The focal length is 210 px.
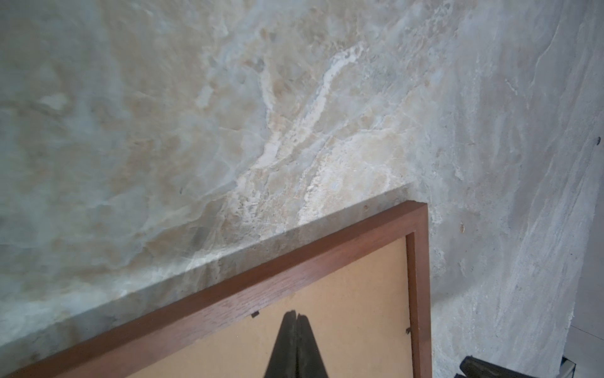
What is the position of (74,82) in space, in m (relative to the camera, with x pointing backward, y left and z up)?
(-0.079, 0.082, 0.041)

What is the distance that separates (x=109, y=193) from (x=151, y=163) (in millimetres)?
20

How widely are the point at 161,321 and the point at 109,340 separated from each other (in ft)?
0.071

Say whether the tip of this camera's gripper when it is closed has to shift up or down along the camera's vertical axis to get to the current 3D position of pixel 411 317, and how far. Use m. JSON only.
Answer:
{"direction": "down", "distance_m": 0.044}

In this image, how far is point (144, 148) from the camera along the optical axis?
0.091m

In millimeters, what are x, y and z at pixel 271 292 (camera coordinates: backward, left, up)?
(-116, 12, -48)

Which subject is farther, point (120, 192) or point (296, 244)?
point (296, 244)

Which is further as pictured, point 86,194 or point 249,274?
point 249,274

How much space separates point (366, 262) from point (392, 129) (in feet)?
0.284

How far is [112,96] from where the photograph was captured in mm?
84

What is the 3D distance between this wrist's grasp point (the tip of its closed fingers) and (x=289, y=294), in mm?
30

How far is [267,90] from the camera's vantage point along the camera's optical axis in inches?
4.20

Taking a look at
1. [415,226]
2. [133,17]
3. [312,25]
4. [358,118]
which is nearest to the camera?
[133,17]

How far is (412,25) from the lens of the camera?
0.441 feet

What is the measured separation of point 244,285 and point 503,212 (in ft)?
0.899

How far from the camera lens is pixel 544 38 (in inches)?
7.64

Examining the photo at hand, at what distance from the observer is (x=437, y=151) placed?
16.5 cm

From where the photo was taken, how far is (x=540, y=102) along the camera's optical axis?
21.2cm

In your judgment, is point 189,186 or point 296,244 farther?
point 296,244

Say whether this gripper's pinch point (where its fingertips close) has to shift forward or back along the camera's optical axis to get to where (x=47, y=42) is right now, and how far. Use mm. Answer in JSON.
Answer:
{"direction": "back", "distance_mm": 19}

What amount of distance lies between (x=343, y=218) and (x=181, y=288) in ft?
0.330

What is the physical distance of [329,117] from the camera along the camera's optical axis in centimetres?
12.3

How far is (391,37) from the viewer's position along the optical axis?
13.0cm

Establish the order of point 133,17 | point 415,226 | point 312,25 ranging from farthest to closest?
point 415,226
point 312,25
point 133,17

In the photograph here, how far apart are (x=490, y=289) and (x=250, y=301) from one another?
288 millimetres

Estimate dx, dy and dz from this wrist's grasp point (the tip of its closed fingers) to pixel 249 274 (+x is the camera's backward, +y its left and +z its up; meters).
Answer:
(-0.024, 0.024, 0.011)

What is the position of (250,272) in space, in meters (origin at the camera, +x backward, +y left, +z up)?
(-0.120, 0.024, -0.039)
